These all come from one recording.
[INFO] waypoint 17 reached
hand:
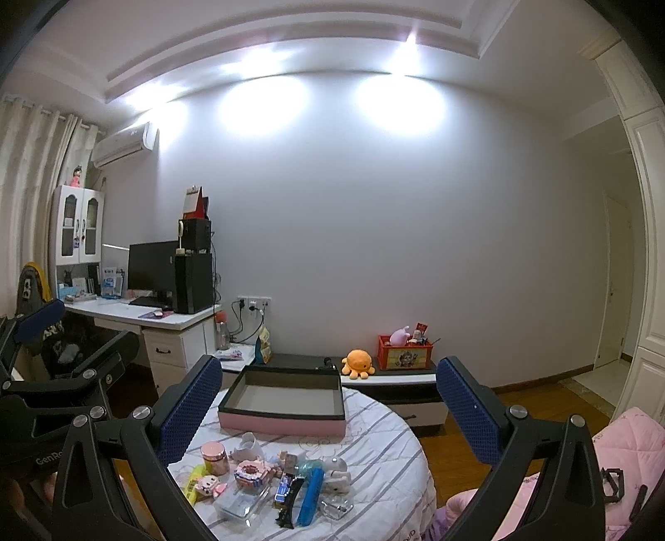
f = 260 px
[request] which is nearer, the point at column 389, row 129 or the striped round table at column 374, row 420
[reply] the striped round table at column 374, row 420
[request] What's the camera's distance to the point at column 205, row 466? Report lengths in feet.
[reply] 1.1 feet
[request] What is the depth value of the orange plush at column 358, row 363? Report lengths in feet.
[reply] 4.6 feet
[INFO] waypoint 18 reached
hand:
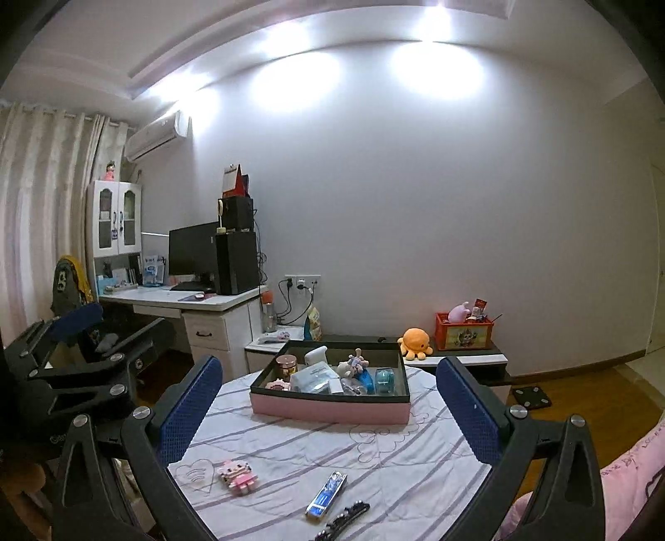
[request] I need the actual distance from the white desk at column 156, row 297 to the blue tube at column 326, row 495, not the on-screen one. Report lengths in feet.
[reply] 5.6 feet
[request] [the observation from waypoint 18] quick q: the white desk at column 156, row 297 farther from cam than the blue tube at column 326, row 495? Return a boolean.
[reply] true
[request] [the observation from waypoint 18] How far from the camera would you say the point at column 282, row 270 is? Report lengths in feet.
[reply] 5.5 feet
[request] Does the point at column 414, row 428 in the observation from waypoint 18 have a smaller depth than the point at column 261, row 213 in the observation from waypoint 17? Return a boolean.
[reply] true
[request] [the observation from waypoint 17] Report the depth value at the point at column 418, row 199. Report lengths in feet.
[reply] 5.2 feet
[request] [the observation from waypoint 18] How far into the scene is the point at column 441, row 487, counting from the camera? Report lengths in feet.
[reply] 0.7 feet
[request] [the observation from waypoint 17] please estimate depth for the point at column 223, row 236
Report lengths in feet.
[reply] 5.4 feet
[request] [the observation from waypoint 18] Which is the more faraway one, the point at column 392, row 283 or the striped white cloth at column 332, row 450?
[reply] the point at column 392, row 283
